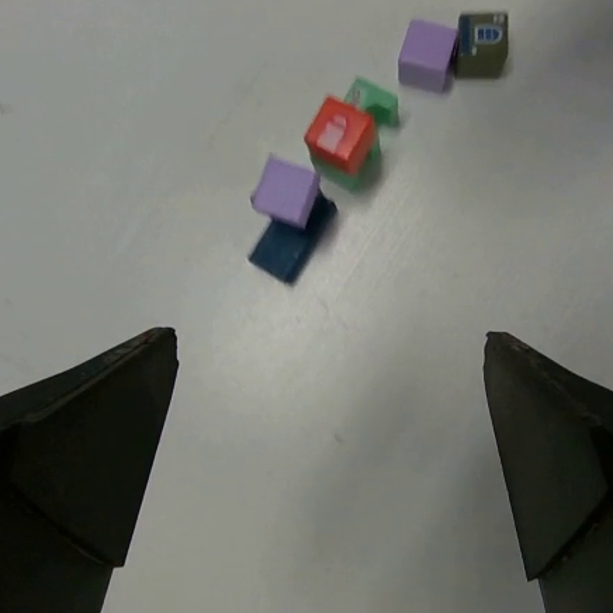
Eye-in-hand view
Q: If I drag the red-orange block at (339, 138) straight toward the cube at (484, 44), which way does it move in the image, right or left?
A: right
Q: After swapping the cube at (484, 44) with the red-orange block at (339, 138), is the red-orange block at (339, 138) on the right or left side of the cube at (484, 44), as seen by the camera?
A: right
